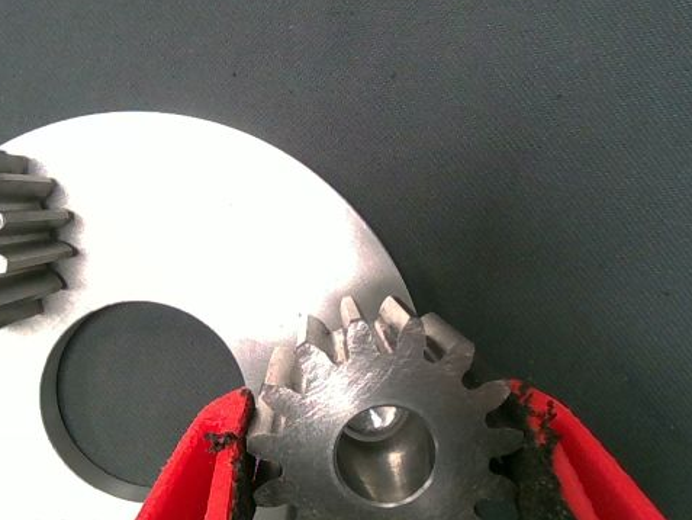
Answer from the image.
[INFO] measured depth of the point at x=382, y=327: 3.5 inches
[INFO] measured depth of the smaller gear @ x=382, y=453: 3.5 inches
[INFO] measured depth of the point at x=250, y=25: 5.1 inches
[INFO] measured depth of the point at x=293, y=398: 3.2 inches
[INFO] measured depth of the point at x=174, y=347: 5.4 inches
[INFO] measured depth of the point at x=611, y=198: 5.4 inches
